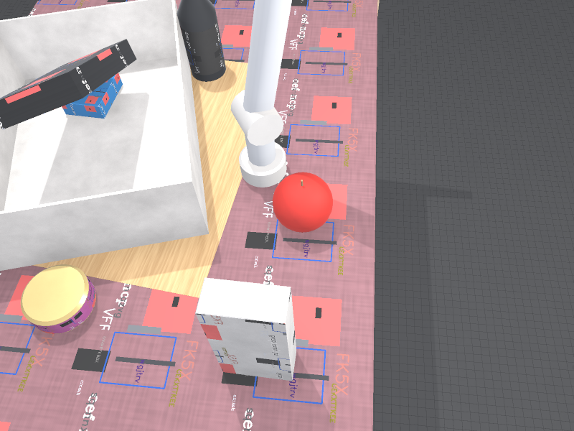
Input: How far does the camera sit from the point at (90, 147)? In inches, please. Number only.
Output: 32.6
Input: Which is the closer of the two, the point at (76, 20) or the can near (58, 299)?
Output: can near (58, 299)
Input: Looking at this photo, what's the depth of the box near (64, 84)? In inches, please. Number only.
Output: 25.3
